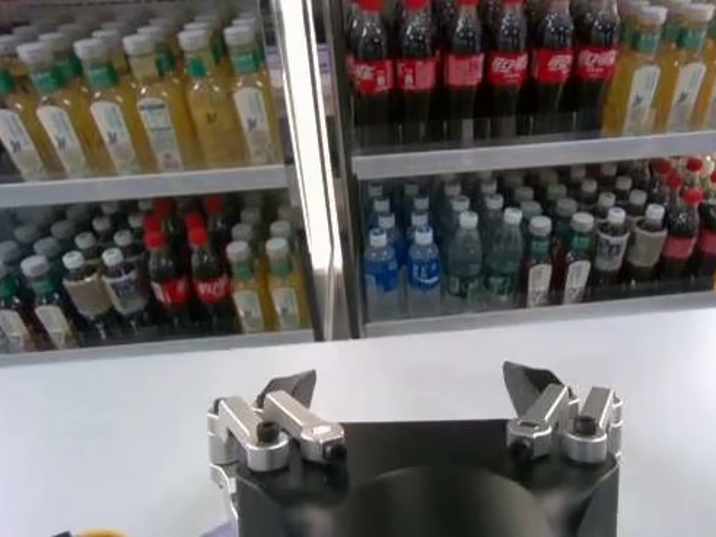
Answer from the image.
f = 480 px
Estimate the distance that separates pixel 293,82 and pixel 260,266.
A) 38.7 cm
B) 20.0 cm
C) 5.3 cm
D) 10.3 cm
A
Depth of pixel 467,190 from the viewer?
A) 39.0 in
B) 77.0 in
A
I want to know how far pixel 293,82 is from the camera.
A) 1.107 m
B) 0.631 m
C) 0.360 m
B
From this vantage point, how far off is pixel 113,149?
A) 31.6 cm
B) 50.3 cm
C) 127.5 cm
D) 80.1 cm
D
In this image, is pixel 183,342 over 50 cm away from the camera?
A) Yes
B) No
A
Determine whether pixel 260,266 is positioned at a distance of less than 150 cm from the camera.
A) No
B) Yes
B
